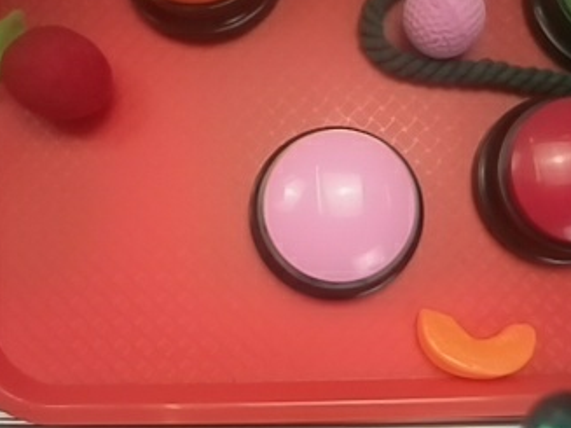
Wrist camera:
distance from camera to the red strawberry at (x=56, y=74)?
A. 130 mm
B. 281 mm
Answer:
B.
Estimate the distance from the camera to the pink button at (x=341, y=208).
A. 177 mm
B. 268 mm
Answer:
B.
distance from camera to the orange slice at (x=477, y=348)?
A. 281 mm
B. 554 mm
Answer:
A.
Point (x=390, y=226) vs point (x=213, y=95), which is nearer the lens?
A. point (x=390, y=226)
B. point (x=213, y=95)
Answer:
A.
